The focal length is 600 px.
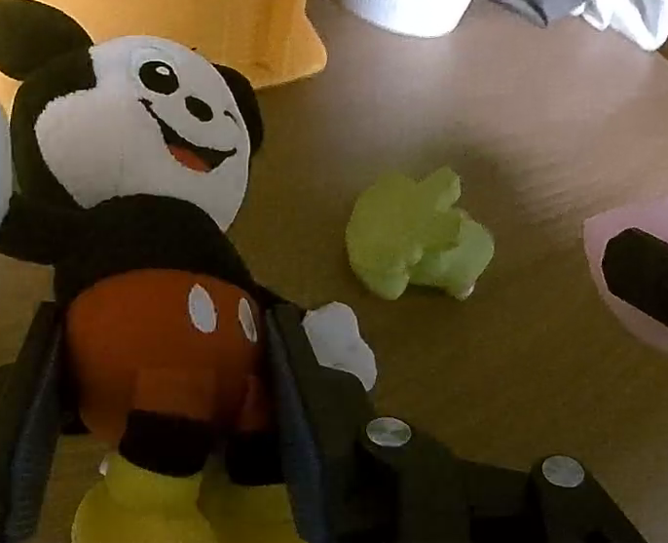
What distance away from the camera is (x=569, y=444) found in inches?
8.89

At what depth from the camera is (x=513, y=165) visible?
0.330 m

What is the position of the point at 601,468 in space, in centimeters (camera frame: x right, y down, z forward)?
(11.4, 8.3, 22.2)

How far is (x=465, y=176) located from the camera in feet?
1.021

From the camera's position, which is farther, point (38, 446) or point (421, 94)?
point (421, 94)

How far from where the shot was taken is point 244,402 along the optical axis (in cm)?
9.9

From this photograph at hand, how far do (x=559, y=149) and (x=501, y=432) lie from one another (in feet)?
0.660

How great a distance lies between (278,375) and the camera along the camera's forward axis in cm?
9.9

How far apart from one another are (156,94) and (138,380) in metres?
0.062

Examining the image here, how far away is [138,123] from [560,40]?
45.6cm

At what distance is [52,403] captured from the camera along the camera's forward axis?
0.085 meters

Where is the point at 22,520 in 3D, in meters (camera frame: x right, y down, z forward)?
(-0.037, 0.034, 0.065)

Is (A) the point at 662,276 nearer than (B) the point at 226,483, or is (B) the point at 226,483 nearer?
(B) the point at 226,483

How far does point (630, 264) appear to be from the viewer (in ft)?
0.490

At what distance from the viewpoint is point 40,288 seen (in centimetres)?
20.5

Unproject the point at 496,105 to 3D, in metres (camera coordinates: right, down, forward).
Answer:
(0.108, -0.100, 0.366)

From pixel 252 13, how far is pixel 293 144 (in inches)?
2.70

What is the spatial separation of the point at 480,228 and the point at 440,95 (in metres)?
0.141

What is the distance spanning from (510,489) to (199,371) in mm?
51

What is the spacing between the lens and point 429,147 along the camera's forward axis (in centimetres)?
31.9

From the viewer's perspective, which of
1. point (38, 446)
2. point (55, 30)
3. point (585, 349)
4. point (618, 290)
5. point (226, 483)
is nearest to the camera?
point (38, 446)

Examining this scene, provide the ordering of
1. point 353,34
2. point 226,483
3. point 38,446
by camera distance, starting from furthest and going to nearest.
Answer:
point 353,34 > point 226,483 > point 38,446

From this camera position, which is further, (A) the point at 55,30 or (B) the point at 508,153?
(B) the point at 508,153
